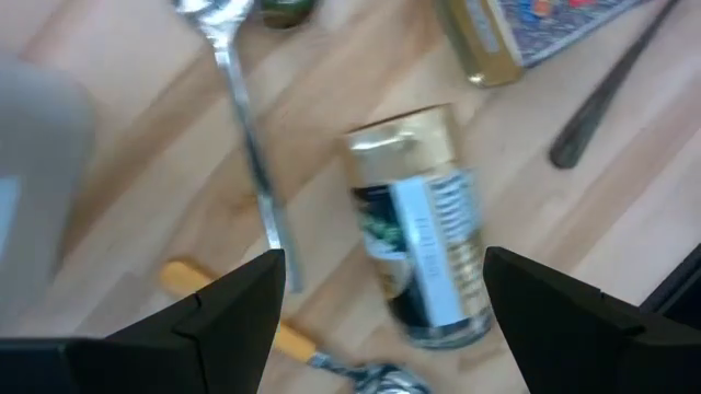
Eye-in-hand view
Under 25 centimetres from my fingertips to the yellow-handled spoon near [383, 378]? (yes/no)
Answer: Yes.
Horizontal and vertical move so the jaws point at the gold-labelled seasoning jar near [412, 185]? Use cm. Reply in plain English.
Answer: Translate 1.4 centimetres to the right and 1.2 centimetres up.
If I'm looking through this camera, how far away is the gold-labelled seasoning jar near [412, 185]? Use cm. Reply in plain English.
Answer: Somewhere near 14.5 centimetres.
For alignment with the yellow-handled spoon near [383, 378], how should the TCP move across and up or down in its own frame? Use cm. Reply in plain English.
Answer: Aligning the claw with the yellow-handled spoon near [383, 378] in gripper coordinates takes 0.9 centimetres to the right and 12.7 centimetres down.
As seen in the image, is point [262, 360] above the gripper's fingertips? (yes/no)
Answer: No.
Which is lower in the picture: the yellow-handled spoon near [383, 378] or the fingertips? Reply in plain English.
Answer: The yellow-handled spoon near [383, 378] is lower in the picture.
